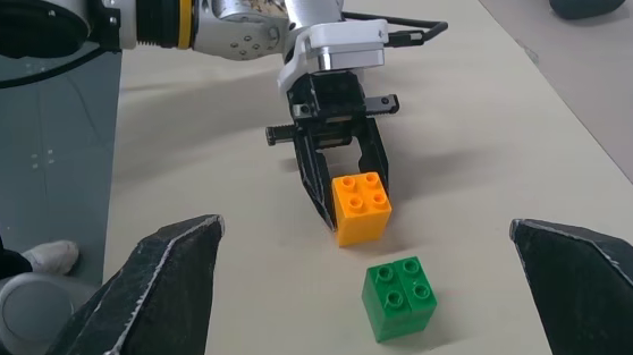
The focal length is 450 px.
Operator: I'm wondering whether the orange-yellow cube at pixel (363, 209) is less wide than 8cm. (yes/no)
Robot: Yes.
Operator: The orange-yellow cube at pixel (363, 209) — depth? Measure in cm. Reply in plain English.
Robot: The orange-yellow cube at pixel (363, 209) sits 27.3cm from the camera.
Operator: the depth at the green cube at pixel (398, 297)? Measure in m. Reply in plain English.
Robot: The green cube at pixel (398, 297) has a depth from the camera of 0.241m.
